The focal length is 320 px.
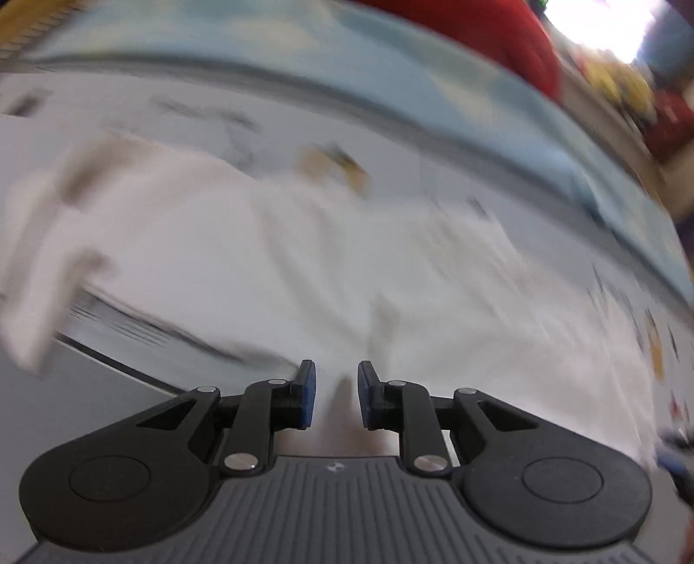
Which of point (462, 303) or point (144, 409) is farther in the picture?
point (462, 303)

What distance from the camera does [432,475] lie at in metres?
0.06

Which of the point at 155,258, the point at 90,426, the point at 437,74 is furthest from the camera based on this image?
the point at 437,74

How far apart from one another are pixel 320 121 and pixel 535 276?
10.72 inches

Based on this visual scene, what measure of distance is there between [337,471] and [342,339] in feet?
0.47

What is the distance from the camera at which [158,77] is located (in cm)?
27.7

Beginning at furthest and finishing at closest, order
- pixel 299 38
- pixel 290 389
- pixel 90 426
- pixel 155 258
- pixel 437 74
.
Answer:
pixel 437 74, pixel 299 38, pixel 155 258, pixel 90 426, pixel 290 389

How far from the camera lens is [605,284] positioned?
347mm

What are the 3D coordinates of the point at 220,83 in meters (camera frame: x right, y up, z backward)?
(-0.134, 0.232, -0.294)

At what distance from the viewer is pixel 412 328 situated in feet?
0.73

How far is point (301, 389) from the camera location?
107 mm

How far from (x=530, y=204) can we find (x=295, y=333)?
344mm

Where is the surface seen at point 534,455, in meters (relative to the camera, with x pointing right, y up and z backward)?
(0.043, -0.037, -0.056)

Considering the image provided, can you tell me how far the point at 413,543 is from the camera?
1.55 inches

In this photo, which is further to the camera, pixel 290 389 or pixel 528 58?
pixel 528 58

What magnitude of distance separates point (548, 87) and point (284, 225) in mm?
578

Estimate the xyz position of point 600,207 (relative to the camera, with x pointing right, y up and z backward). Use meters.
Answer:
(0.435, 0.138, -0.402)

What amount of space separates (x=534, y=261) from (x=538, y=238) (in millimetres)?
46

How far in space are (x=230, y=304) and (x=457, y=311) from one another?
0.17 metres

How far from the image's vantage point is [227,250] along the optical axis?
0.21 m

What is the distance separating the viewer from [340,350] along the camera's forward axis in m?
0.20

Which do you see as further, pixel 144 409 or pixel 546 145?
pixel 546 145

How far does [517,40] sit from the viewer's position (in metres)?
0.36
